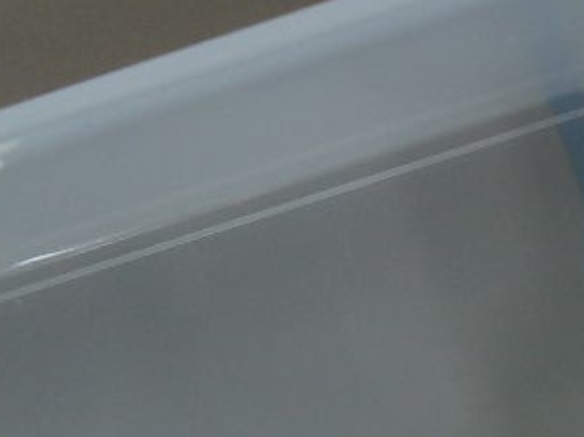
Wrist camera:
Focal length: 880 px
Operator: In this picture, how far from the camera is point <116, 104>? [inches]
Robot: 6.3in.
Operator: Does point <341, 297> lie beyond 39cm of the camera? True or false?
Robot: False.
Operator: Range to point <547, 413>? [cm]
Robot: 23.3cm.
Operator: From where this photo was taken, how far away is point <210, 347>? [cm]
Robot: 25.3cm.
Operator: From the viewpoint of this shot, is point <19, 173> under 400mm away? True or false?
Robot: True.
